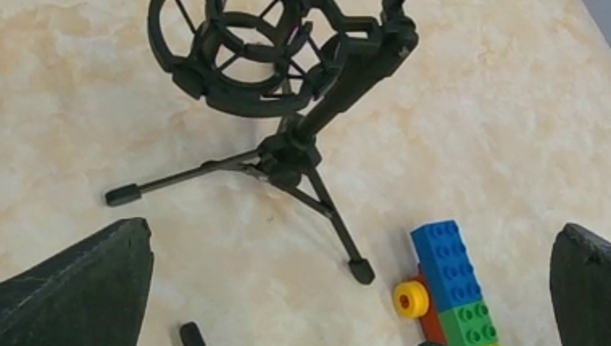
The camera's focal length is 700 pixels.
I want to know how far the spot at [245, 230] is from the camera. 502 millimetres
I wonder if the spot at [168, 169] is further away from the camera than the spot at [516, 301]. No
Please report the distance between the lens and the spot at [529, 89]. 731 millimetres
